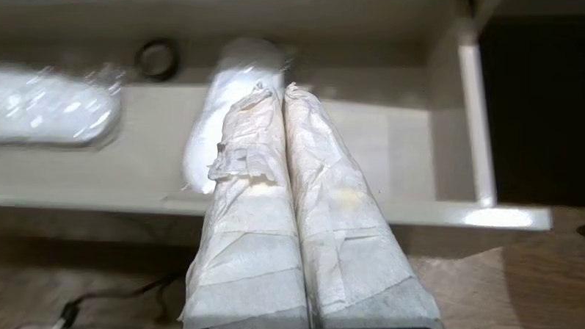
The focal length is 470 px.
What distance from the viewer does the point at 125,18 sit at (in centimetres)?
64.1

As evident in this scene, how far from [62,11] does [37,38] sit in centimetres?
10.6

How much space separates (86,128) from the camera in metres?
0.636

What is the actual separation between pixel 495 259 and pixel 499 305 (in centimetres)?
8.6

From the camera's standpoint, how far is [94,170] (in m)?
0.647

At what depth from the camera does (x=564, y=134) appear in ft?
3.511

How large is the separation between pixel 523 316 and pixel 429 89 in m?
0.544

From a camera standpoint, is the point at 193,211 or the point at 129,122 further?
the point at 129,122

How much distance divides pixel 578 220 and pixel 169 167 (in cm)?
83.3

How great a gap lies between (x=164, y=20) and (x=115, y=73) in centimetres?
11.7

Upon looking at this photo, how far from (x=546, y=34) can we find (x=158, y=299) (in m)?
1.057

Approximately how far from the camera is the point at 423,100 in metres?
0.676

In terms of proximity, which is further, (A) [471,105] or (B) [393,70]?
(B) [393,70]

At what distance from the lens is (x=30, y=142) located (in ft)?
2.117

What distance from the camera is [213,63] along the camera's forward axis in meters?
0.694

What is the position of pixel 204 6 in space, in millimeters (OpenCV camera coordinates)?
(-117, -210, 606)

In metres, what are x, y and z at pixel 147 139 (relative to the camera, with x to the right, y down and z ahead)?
(-0.208, -0.036, 0.659)

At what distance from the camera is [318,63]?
27.66 inches

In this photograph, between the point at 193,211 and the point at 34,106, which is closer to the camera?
the point at 193,211

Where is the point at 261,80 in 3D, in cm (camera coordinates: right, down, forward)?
(-4.2, -11.4, 62.9)

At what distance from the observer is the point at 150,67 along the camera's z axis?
2.235 feet
